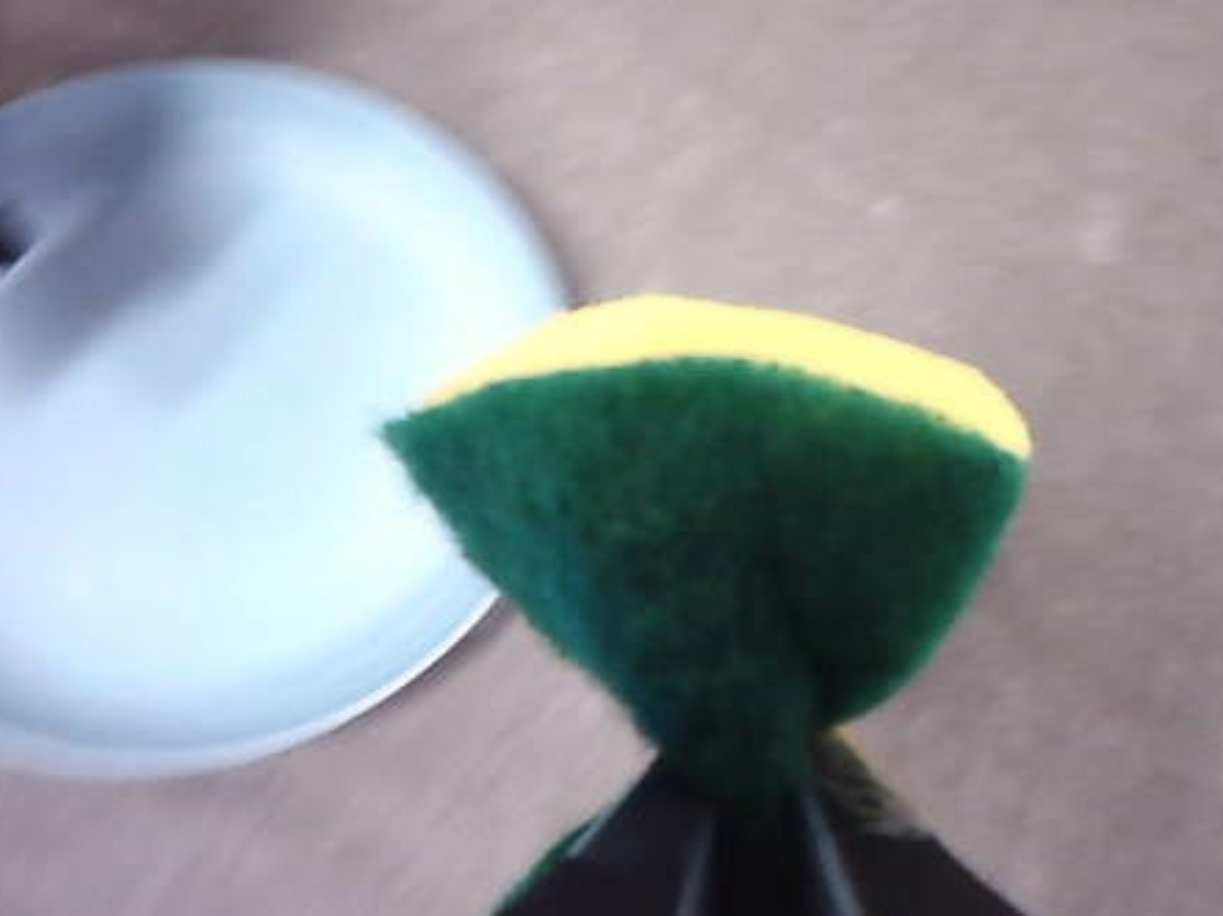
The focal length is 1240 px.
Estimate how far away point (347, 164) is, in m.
0.368
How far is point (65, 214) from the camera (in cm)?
35.1
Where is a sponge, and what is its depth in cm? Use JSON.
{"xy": [734, 541], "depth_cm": 9.8}
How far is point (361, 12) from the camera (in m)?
0.403
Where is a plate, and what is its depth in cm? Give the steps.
Pixel: (153, 513)
Opposite edges: (102, 778), (274, 65)
Size in pixels = sqrt((274 - 102)^2 + (778 - 65)^2) = 733 px
True size: about 20.1 cm
Depth = focal length * true size / size in pixels = 1240 * 20.1 / 733 = 34.0 cm
